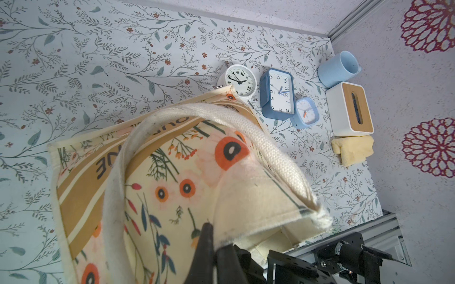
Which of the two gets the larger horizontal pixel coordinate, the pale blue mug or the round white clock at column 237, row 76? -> the pale blue mug
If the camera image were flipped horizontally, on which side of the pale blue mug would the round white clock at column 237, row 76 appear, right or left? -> right
